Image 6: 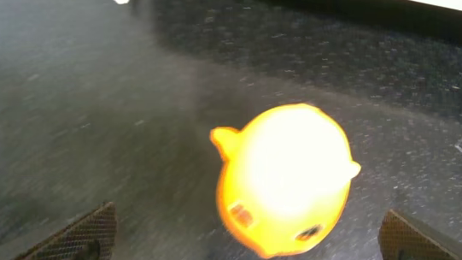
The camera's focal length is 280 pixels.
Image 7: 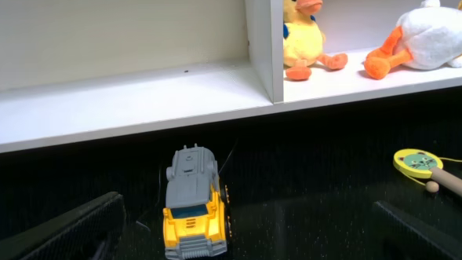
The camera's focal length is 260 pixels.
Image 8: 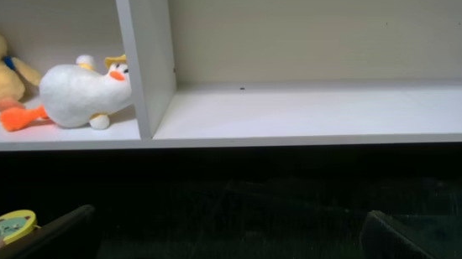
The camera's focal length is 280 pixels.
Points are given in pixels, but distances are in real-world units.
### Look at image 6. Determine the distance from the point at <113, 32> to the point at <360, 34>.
264mm

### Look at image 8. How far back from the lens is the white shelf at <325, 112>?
365mm

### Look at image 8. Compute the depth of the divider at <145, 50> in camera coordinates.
301mm

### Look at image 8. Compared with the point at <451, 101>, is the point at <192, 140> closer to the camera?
Yes

